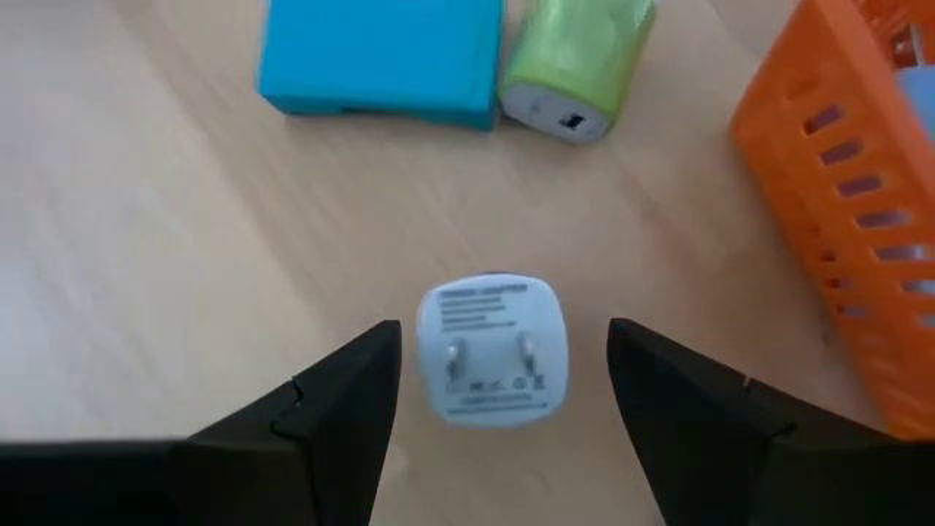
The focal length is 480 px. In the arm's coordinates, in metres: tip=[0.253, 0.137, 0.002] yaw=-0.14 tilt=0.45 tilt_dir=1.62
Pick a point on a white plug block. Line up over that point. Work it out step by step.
White plug block: at (491, 351)
Spot straight below the gripper: (511, 340)
Offset right in the image ≈ -0.004 m
Offset up in the image ≈ -0.001 m
Image right, in the arm's axes = (cos(yaw), sin(yaw)) = (cos(-0.14), sin(-0.14)) = (0.990, -0.140)
Image up, in the arm's axes = (-sin(yaw), cos(yaw)) = (0.140, 0.990)
Move = offset right × image right + offset up × image up = -0.004 × (0.990, -0.140) + (-0.001) × (0.140, 0.990) = (-0.004, 0.000) m
New position = tip + move = (0.253, 0.137) + (-0.004, 0.000) = (0.249, 0.137) m
Distance to move = √((-0.004)² + 0.000²) = 0.004 m
Lined up before the move (within 0.02 m)? 0.004 < 0.02, so yes
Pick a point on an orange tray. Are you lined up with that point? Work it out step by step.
Orange tray: at (864, 190)
Spot straight below the gripper: (511, 340)
Offset right in the image ≈ 0.067 m
Offset up in the image ≈ 0.030 m
Image right, in the arm's axes = (cos(yaw), sin(yaw)) = (cos(-0.14), sin(-0.14)) = (0.990, -0.140)
Image up, in the arm's axes = (-sin(yaw), cos(yaw)) = (0.140, 0.990)
Move = offset right × image right + offset up × image up = 0.067 × (0.990, -0.140) + 0.030 × (0.140, 0.990) = (0.071, 0.020) m
New position = tip + move = (0.253, 0.137) + (0.071, 0.020) = (0.324, 0.157) m
Distance to move = √(0.071² + 0.020²) = 0.074 m
Lined up (within 0.02 m)? 0.074 ≥ 0.02, so no
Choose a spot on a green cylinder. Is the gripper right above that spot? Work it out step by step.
Green cylinder: at (576, 66)
Spot straight below the gripper: (511, 340)
Offset right in the image ≈ 0.015 m
Offset up in the image ≈ 0.061 m
Image right, in the arm's axes = (cos(yaw), sin(yaw)) = (cos(-0.14), sin(-0.14)) = (0.990, -0.140)
Image up, in the arm's axes = (-sin(yaw), cos(yaw)) = (0.140, 0.990)
Move = offset right × image right + offset up × image up = 0.015 × (0.990, -0.140) + 0.061 × (0.140, 0.990) = (0.023, 0.058) m
New position = tip + move = (0.253, 0.137) + (0.023, 0.058) = (0.276, 0.195) m
Distance to move = √(0.023² + 0.058²) = 0.062 m
Lined up (within 0.02 m)? 0.062 ≥ 0.02, so no
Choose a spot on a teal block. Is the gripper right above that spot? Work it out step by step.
Teal block: at (383, 59)
Spot straight below the gripper: (511, 340)
Offset right in the image ≈ -0.032 m
Offset up in the image ≈ 0.071 m
Image right, in the arm's axes = (cos(yaw), sin(yaw)) = (cos(-0.14), sin(-0.14)) = (0.990, -0.140)
Image up, in the arm's axes = (-sin(yaw), cos(yaw)) = (0.140, 0.990)
Move = offset right × image right + offset up × image up = -0.032 × (0.990, -0.140) + 0.071 × (0.140, 0.990) = (-0.022, 0.075) m
New position = tip + move = (0.253, 0.137) + (-0.022, 0.075) = (0.231, 0.212) m
Distance to move = √((-0.022)² + 0.075²) = 0.078 m
Lined up (within 0.02 m)? 0.078 ≥ 0.02, so no
